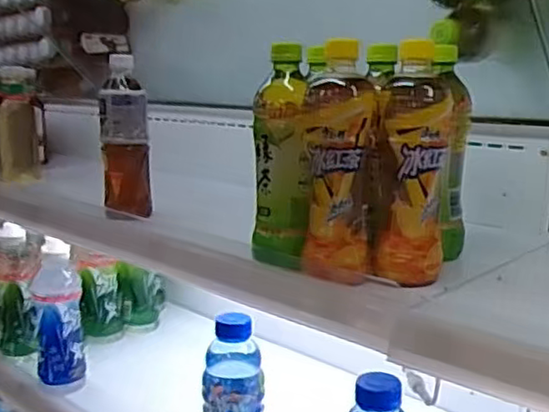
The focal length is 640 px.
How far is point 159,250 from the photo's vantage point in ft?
2.457

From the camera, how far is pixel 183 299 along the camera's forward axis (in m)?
1.228

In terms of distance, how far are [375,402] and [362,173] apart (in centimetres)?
20.0

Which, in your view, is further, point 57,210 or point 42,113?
point 42,113

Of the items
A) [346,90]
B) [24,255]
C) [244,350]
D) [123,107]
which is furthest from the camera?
[24,255]

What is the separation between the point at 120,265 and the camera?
3.711 ft

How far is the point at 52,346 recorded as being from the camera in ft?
3.074

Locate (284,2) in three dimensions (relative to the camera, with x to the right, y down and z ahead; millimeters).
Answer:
(24, -451, 1449)

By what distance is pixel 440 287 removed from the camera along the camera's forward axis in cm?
58.0

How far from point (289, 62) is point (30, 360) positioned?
72.5 cm

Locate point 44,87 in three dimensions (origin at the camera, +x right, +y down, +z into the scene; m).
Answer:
(-0.533, -0.275, 1.516)

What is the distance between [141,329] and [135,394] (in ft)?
0.410

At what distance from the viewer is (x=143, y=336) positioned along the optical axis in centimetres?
118.4

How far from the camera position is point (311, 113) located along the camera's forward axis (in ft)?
1.916

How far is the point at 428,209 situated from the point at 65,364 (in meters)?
0.620

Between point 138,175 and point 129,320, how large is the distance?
0.393 meters

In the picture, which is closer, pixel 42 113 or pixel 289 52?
pixel 289 52

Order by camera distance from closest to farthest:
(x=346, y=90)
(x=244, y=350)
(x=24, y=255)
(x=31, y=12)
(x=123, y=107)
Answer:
(x=346, y=90), (x=244, y=350), (x=123, y=107), (x=24, y=255), (x=31, y=12)

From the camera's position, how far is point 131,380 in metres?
1.175

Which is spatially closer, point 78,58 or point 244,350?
point 244,350

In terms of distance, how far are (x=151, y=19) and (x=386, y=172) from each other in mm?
874

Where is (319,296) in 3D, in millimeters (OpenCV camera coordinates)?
(42, 84, 594)

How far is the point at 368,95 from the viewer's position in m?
0.565
